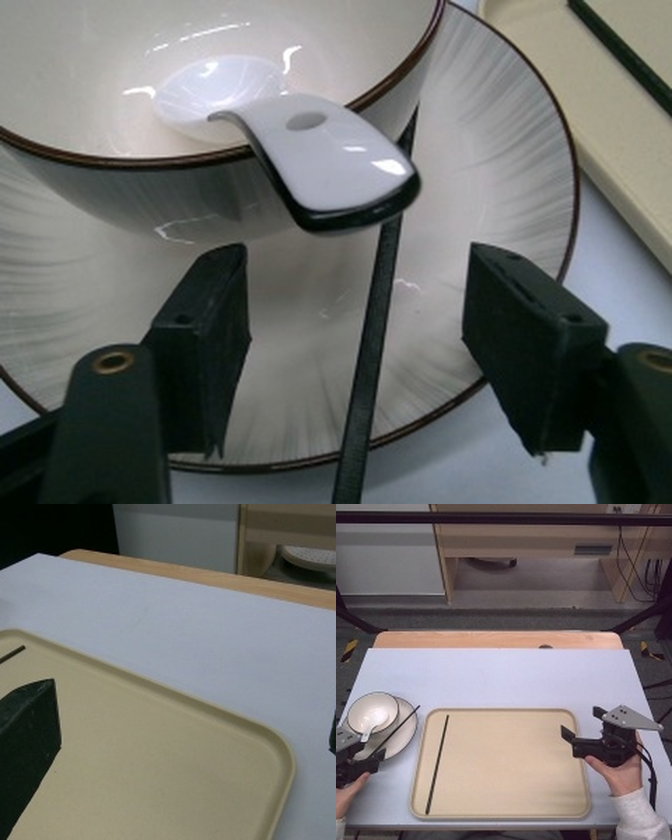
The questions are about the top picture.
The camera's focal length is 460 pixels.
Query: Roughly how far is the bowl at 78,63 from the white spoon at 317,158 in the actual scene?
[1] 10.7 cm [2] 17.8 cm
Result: [1] 10.7 cm
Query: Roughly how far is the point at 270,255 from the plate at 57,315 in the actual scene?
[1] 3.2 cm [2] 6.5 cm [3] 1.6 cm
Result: [2] 6.5 cm
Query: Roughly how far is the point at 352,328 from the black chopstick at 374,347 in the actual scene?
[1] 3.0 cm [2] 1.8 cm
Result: [1] 3.0 cm
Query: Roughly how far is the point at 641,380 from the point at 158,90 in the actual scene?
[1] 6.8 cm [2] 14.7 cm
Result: [2] 14.7 cm
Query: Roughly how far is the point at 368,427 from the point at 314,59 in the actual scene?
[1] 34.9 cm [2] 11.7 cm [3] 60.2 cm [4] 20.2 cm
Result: [2] 11.7 cm
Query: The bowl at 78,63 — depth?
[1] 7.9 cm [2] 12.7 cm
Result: [2] 12.7 cm
